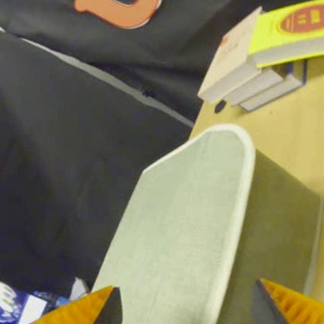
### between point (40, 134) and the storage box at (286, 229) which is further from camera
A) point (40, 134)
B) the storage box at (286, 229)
A

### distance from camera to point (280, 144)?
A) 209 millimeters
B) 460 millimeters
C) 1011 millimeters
B

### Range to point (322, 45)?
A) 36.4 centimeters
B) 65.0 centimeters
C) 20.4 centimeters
A

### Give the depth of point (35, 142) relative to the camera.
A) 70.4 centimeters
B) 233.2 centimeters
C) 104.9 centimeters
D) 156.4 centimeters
C

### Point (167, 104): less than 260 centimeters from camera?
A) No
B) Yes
B

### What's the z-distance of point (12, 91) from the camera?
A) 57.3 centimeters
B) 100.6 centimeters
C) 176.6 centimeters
B

